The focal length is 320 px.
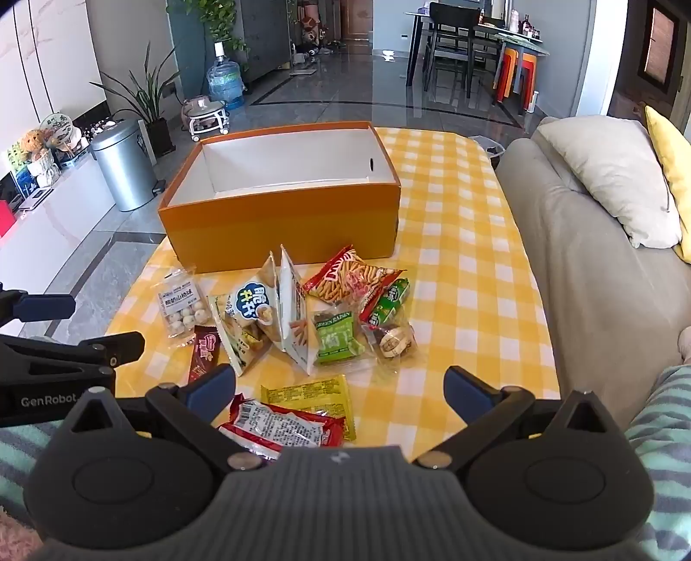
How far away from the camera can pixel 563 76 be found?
1.558 m

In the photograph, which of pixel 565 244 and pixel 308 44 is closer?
pixel 565 244

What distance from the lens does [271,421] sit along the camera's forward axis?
0.875ft

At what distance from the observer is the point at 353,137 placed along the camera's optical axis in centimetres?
49.3

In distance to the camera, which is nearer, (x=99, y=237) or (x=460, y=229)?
(x=460, y=229)

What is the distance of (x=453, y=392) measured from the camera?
4.45 inches

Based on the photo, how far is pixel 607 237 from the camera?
1.532ft

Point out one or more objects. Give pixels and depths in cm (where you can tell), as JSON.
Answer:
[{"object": "white-and-blue bag", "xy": [255, 307], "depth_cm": 31.6}, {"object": "red stick-snack bag", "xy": [350, 276], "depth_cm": 36.1}, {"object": "orange box", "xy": [281, 225], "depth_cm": 37.4}, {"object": "water bottle", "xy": [225, 82]}, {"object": "beige sofa", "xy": [583, 259], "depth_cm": 46.8}, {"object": "striped cloth", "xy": [665, 410]}]

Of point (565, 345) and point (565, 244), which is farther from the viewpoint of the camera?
point (565, 244)

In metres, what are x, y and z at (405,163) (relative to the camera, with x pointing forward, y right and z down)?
(0.605, 0.126, -0.255)

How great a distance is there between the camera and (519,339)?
1.131ft

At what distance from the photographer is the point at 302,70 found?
2945mm

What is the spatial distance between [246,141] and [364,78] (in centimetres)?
283.2

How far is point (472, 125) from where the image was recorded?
1860mm

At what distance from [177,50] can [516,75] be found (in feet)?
8.519

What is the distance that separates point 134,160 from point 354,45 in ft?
14.799

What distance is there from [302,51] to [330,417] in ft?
14.904

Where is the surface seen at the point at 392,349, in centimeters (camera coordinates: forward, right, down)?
(33.1, 5.2, 6.1)
